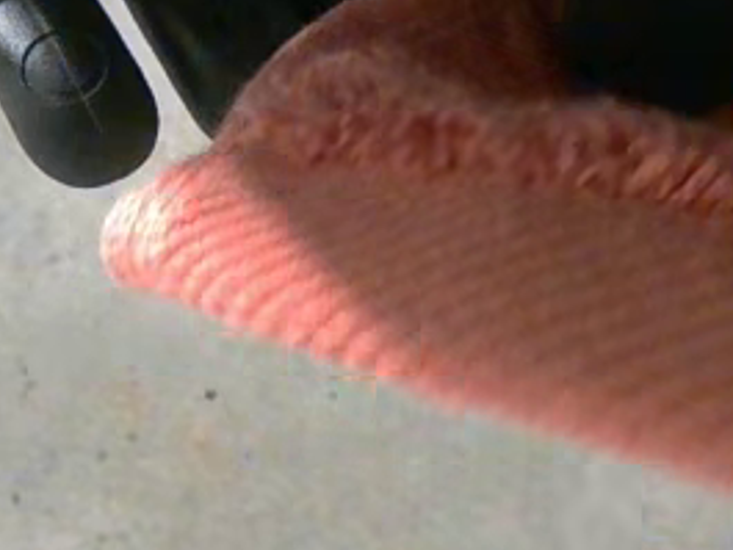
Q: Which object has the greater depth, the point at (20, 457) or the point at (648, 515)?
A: The point at (20, 457) is more distant.
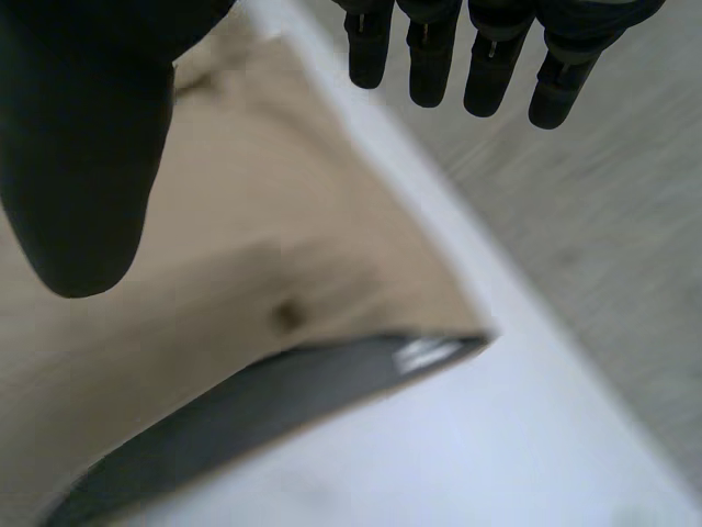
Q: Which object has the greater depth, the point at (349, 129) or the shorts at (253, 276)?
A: The point at (349, 129) is more distant.
